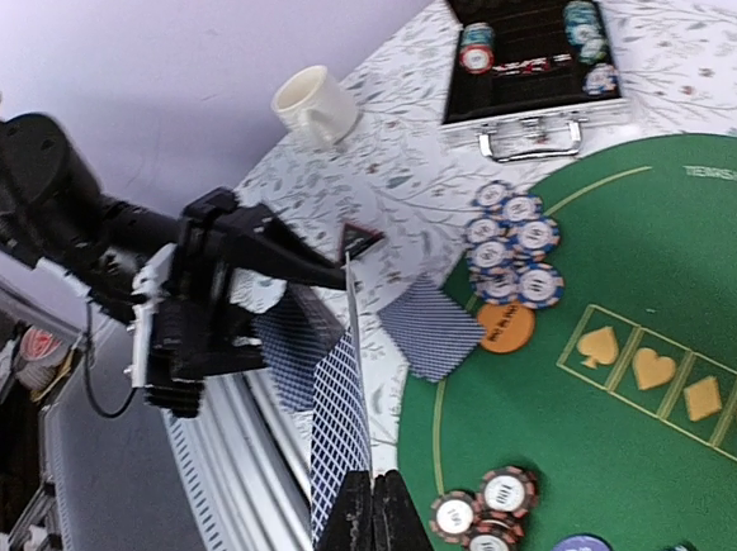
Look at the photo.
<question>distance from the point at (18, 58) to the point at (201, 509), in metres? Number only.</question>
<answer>0.666</answer>
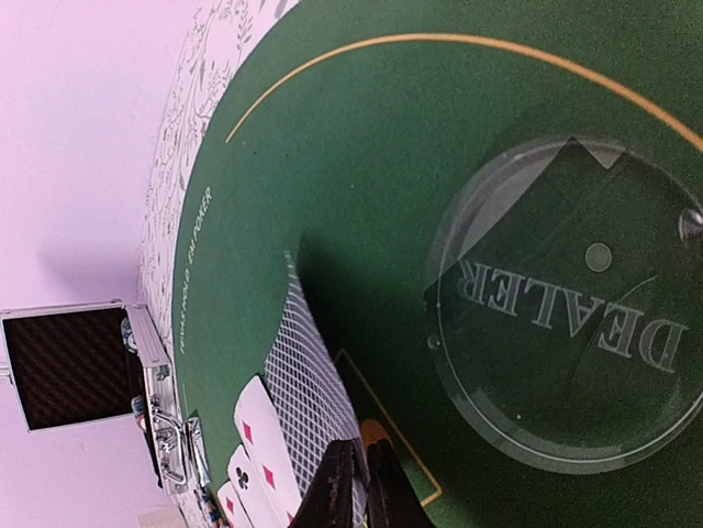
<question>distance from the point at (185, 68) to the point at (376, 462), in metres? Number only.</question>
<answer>0.384</answer>
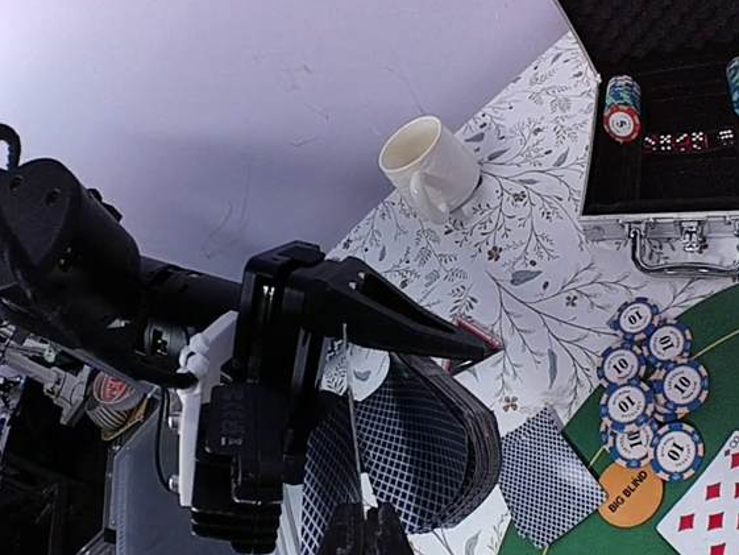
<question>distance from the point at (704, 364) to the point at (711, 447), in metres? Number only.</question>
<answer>0.061</answer>
